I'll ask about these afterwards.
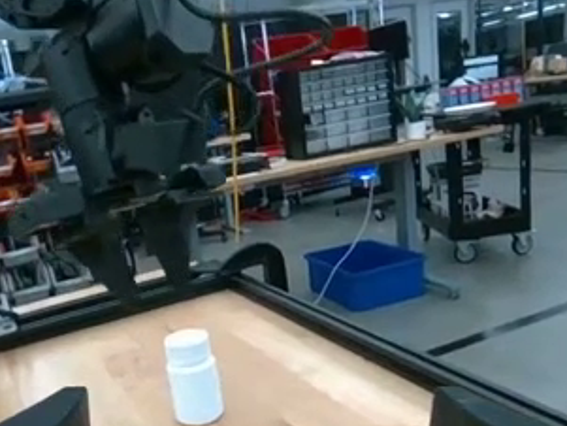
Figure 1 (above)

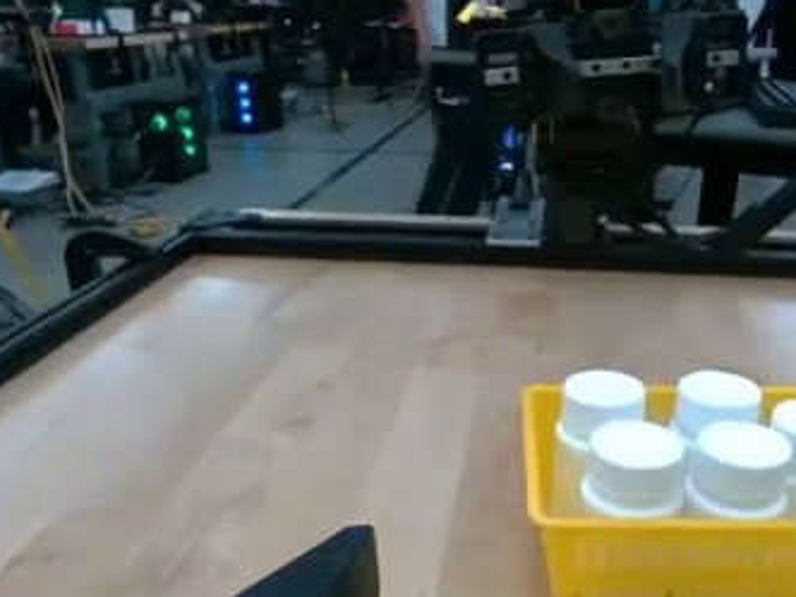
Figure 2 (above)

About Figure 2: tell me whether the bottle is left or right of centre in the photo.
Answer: Right
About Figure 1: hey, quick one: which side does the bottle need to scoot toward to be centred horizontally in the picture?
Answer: Right
